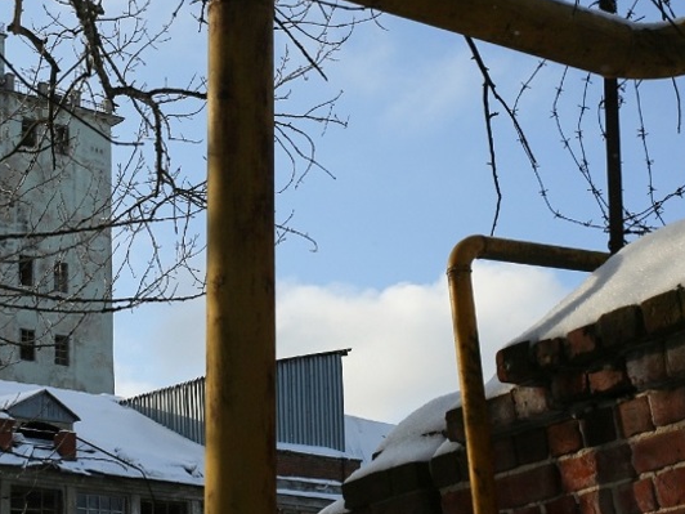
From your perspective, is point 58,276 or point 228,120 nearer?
point 228,120

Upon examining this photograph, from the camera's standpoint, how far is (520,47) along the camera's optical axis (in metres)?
3.61

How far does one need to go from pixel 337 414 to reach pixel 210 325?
96.8 feet

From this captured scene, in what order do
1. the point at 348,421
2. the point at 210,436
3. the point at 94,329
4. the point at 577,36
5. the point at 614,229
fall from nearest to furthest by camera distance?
the point at 210,436
the point at 577,36
the point at 614,229
the point at 348,421
the point at 94,329

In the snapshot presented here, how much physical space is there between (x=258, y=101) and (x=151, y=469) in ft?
85.4

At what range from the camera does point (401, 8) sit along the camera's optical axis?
3477mm

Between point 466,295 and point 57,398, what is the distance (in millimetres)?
27305

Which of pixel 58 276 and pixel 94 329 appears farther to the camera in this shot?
pixel 94 329

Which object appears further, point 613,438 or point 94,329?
point 94,329

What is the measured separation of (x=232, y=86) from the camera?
3196mm

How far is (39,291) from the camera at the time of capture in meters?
6.57

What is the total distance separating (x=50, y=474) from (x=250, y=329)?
25109mm

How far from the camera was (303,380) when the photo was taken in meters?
32.4

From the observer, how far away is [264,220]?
3129 mm

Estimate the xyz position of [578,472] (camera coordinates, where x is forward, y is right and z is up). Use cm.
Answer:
(324, 55, -50)

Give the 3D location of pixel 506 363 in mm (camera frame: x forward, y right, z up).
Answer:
(3400, 401, -262)

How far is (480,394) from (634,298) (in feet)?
1.50

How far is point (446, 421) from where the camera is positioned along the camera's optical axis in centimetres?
371

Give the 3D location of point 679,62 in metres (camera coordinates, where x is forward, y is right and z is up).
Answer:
(3.83, 0.92, 0.53)

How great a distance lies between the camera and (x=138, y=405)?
33.3m

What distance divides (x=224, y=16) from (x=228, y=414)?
0.95 meters

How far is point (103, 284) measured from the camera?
8474mm

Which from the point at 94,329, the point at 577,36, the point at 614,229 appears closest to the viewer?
the point at 577,36
